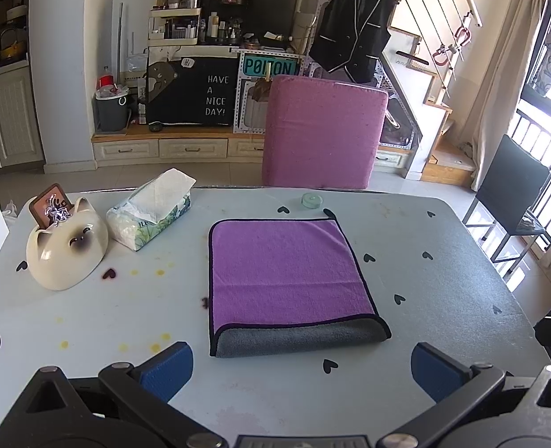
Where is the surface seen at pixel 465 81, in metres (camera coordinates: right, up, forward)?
(1.700, 1.384, 2.498)

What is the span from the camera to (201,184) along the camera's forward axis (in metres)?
2.112

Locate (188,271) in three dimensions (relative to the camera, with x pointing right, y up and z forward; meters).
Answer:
(-0.159, -0.084, 0.589)

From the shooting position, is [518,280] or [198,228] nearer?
[198,228]

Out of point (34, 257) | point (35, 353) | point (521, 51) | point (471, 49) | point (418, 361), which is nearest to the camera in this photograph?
point (418, 361)

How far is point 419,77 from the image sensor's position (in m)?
2.046

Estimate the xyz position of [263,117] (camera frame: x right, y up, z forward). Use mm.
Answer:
(-91, 723, 2162)

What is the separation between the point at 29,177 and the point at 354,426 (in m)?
2.689

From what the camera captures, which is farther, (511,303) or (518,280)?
(518,280)

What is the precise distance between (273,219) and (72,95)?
194.5 centimetres

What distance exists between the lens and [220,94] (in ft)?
6.836

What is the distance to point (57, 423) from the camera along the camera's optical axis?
5.4 cm

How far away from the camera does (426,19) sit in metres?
1.761

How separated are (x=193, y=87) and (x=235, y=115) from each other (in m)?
0.344

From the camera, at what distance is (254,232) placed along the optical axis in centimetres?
68.9

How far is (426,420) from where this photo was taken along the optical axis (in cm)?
6.0

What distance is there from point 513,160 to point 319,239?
1.503m

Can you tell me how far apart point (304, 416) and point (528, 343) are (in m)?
0.530

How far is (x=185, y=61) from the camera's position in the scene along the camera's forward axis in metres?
1.912

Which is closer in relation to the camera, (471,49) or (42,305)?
(42,305)

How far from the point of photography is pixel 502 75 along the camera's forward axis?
2250 millimetres

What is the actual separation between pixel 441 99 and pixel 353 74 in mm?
791

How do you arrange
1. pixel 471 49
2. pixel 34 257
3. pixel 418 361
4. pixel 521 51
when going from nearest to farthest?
1. pixel 418 361
2. pixel 34 257
3. pixel 521 51
4. pixel 471 49
